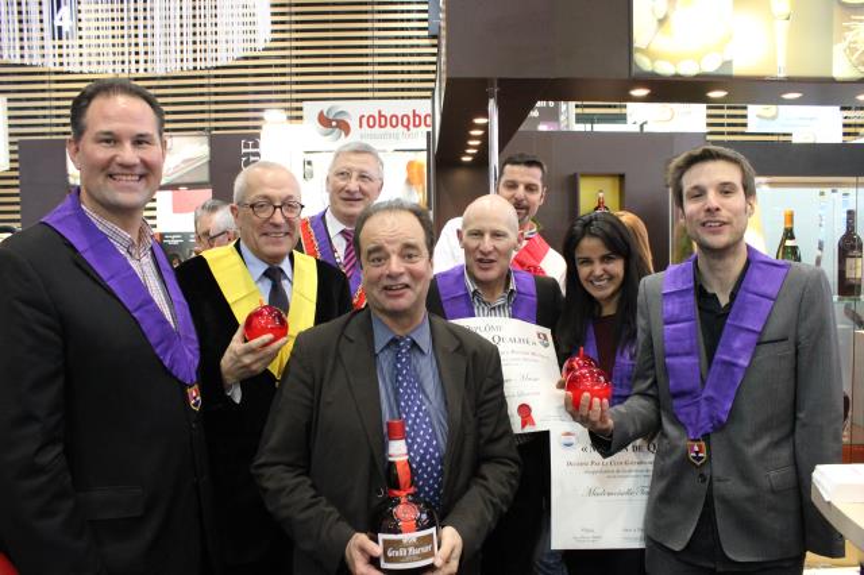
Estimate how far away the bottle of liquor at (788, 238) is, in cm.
513.7
